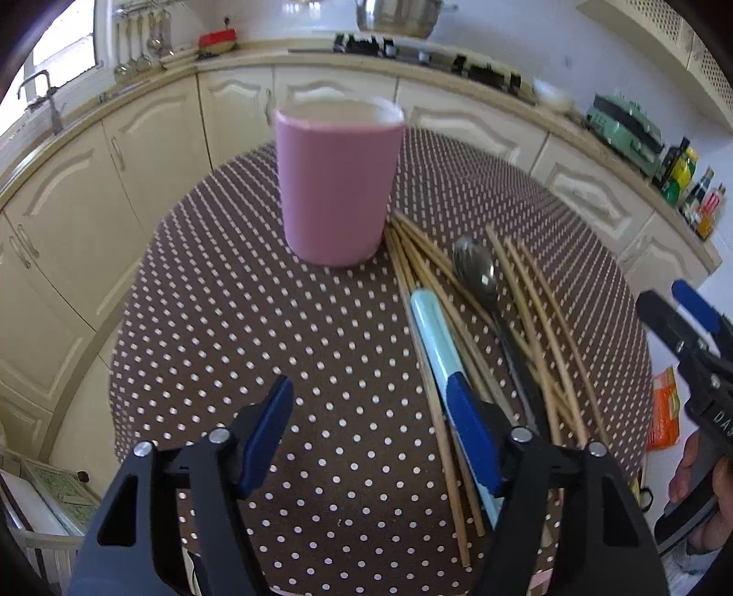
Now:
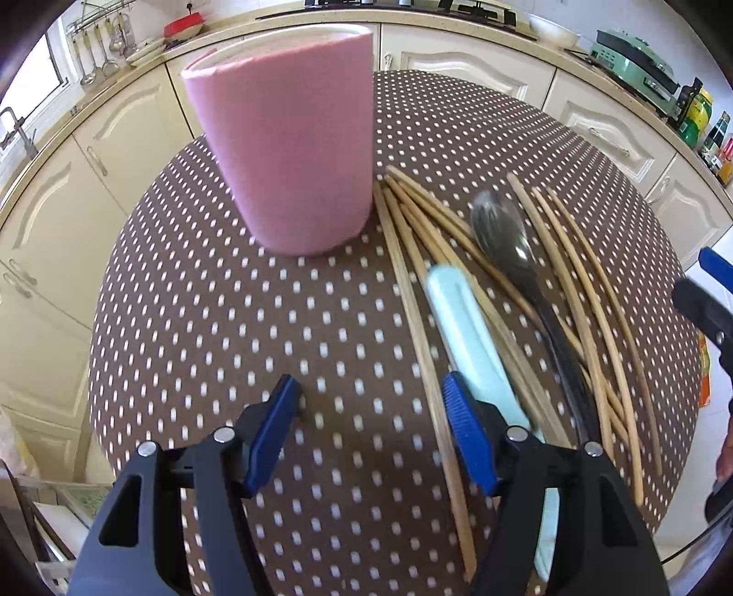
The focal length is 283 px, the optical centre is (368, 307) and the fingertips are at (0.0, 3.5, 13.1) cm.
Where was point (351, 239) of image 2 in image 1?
[365, 260]
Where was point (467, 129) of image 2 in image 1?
[459, 185]
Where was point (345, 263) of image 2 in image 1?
[359, 276]
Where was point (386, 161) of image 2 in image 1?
[394, 206]
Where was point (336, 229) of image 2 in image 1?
[356, 251]
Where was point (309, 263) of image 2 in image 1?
[332, 272]
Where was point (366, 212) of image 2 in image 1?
[378, 243]
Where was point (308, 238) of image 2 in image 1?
[334, 255]
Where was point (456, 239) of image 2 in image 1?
[440, 269]
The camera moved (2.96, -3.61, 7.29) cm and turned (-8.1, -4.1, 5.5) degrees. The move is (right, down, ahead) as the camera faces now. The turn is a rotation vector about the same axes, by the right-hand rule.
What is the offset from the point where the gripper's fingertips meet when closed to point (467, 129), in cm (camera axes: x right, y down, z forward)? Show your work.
In image 1: (459, 185)
Lens distortion: too large to triangulate
Estimated depth ≈ 22.4 cm
Right of the camera ≈ 9.7 cm
Down from the camera ≈ -17.4 cm
From the fingertips = (right, down, depth) − fingertips = (9.7, -17.4, 22.4) − (0.0, 3.5, 13.1) = (9.7, -20.9, 9.3) cm
Is that point where the fingertips would close? no
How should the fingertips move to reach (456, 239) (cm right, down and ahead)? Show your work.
In image 1: (440, 269)
Lens distortion: too large to triangulate
Estimated depth ≈ 16.0 cm
Right of the camera ≈ 5.2 cm
Down from the camera ≈ -4.1 cm
From the fingertips = (right, down, depth) − fingertips = (5.2, -4.1, 16.0) − (0.0, 3.5, 13.1) = (5.2, -7.6, 2.9) cm
Is that point where the fingertips would close? no
